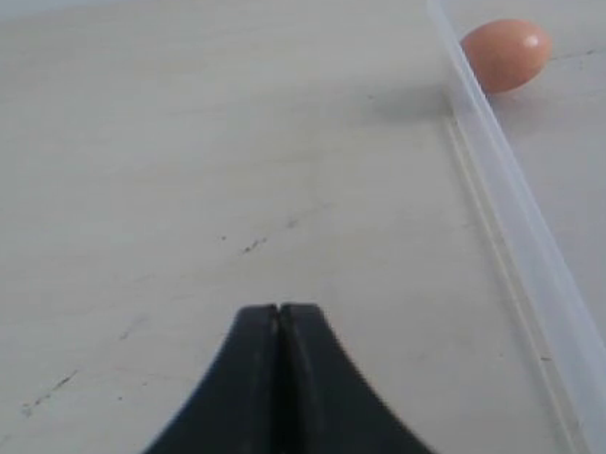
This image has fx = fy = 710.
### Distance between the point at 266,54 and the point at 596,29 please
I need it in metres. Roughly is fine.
approximately 0.23 metres

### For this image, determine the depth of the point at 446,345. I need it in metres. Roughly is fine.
approximately 0.31 metres

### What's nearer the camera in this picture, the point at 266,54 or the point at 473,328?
the point at 473,328

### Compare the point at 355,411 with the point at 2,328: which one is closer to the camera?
the point at 355,411

